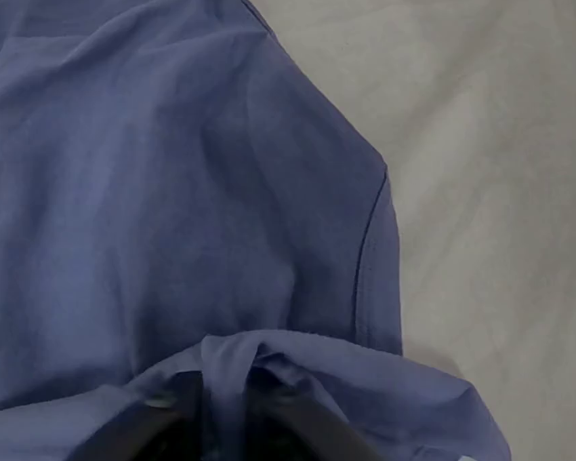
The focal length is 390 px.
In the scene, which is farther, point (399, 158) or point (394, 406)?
point (399, 158)

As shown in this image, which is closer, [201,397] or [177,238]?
[201,397]

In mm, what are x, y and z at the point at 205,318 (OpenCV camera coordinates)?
(-28, 32, 132)

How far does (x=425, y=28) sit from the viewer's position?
187 millimetres

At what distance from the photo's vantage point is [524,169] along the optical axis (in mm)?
166

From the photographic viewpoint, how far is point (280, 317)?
0.440 ft

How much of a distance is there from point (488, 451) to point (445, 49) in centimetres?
18.9

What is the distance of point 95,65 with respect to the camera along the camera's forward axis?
5.98 inches

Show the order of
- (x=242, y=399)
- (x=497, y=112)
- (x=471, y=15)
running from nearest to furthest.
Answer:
1. (x=242, y=399)
2. (x=497, y=112)
3. (x=471, y=15)

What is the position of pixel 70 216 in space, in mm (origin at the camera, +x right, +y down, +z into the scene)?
(-87, -5, 137)

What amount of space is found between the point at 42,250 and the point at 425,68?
197mm

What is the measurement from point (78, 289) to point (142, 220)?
0.124 ft

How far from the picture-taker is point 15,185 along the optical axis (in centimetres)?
13.0

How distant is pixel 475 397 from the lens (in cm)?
12.4

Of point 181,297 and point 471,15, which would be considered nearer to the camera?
point 181,297

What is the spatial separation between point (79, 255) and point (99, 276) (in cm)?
1.3

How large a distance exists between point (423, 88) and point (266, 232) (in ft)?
0.350

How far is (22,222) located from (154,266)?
61 millimetres

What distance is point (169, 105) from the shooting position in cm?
14.2

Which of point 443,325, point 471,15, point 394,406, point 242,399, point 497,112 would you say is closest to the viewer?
point 242,399

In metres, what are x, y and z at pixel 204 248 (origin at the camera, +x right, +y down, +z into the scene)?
(-0.030, 0.007, 0.137)

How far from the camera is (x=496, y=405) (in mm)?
135

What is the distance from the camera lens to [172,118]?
0.142 m
